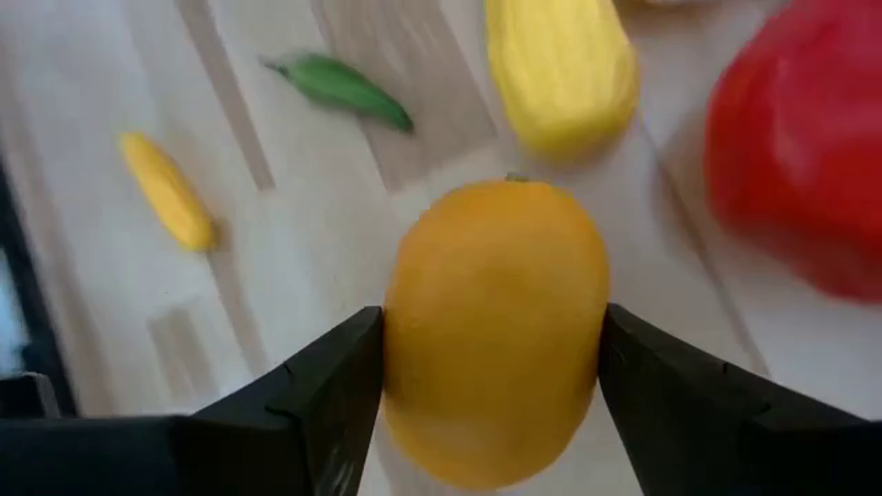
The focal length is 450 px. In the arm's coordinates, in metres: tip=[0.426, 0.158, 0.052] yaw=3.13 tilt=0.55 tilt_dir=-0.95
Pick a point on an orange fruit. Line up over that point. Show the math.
Orange fruit: at (498, 324)
Where the gripper would land: (490, 327)
Gap right in the image ≈ 0.006 m
Gap up in the image ≈ 0.002 m
Image right, in the arm's axes = (cos(yaw), sin(yaw)) = (cos(3.13), sin(3.13)) = (-1.000, 0.012)
Image up, in the arm's axes = (-sin(yaw), cos(yaw)) = (-0.012, -1.000)
Move = gap right · image right + gap up · image up = 0.006 · (-1.000, 0.012) + 0.002 · (-0.012, -1.000) = (-0.006, -0.002) m
Target = tip + move = (0.426, 0.158) + (-0.006, -0.002) = (0.420, 0.156) m
Length of the move = √((-0.006)² + (-0.002)²) = 0.006 m
Lined up to begin with (within 0.02 m)? 0.006 < 0.02, so yes
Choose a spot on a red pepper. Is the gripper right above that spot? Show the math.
Red pepper: at (798, 152)
Where the gripper would land: (490, 327)
Gap right in the image ≈ 0.064 m
Gap up in the image ≈ 0.037 m
Image right, in the arm's axes = (cos(yaw), sin(yaw)) = (cos(3.13), sin(3.13)) = (-1.000, 0.012)
Image up, in the arm's axes = (-sin(yaw), cos(yaw)) = (-0.012, -1.000)
Move = gap right · image right + gap up · image up = 0.064 · (-1.000, 0.012) + 0.037 · (-0.012, -1.000) = (-0.064, -0.036) m
Target = tip + move = (0.426, 0.158) + (-0.064, -0.036) = (0.362, 0.122) m
Length of the move = √((-0.064)² + (-0.036)²) = 0.073 m
Lined up (within 0.02 m)? 0.073 ≥ 0.02, so no
